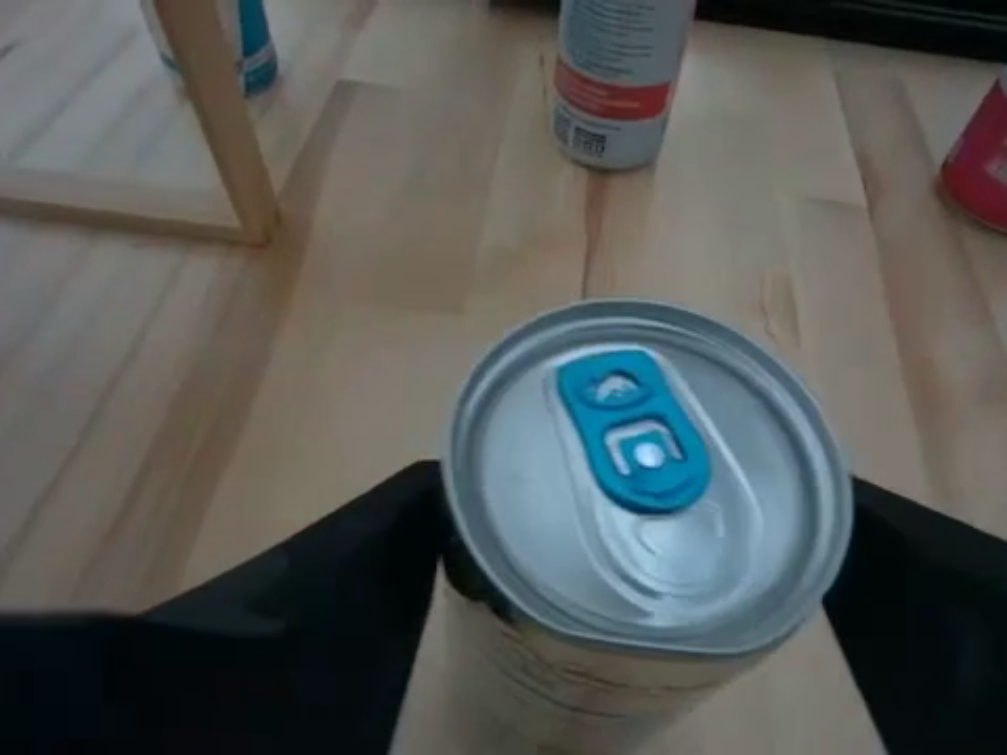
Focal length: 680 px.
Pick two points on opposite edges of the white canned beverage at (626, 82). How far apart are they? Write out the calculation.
Physical size ≈ 5.3 cm
Endpoints: (554, 75), (673, 87)
Apparent size = √((673 − 554)² + (87 − 75)²) = 120 px
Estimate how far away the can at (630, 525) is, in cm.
8.6
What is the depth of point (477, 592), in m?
0.085
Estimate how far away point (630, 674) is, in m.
0.082
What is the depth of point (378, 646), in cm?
7.6
